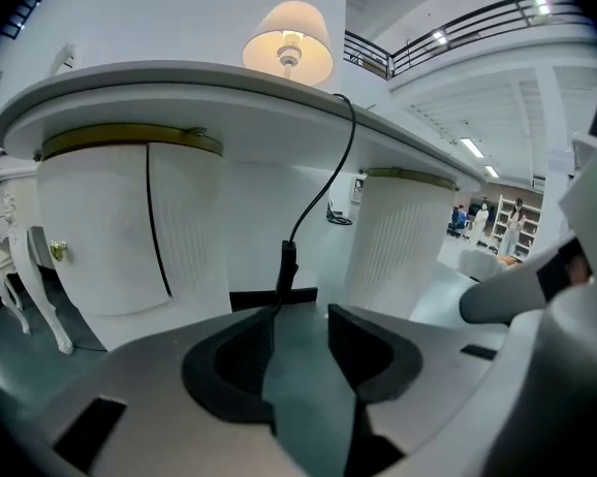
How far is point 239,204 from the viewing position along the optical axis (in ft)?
2.065

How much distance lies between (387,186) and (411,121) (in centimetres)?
360.8

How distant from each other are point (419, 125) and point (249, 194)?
12.813ft

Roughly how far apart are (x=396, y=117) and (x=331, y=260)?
320.4 centimetres

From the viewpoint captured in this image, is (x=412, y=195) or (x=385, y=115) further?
(x=385, y=115)

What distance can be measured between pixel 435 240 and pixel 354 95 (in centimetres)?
319.9

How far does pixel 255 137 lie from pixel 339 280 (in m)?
1.143

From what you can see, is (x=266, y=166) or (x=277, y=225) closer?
(x=266, y=166)

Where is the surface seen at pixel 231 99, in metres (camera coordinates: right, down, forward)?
(-0.060, -0.123, 0.104)

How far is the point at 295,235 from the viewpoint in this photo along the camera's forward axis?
748 mm

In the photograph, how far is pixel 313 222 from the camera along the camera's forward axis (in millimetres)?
750

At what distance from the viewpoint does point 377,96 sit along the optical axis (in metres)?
1.956

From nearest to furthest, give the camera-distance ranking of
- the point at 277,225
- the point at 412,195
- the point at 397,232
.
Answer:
the point at 412,195 < the point at 397,232 < the point at 277,225

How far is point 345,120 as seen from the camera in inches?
5.95

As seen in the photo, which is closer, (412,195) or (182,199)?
(182,199)

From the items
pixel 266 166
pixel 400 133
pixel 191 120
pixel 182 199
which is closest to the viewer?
pixel 191 120

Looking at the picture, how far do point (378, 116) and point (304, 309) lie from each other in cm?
88.7

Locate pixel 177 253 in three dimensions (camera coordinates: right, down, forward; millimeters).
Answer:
(-184, 24, 203)

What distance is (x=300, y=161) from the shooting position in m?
0.490

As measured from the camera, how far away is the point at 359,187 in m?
3.449

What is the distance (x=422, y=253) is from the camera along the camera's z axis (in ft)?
1.143

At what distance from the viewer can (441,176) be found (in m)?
0.263

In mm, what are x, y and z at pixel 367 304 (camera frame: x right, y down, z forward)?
(214, 207, 448)
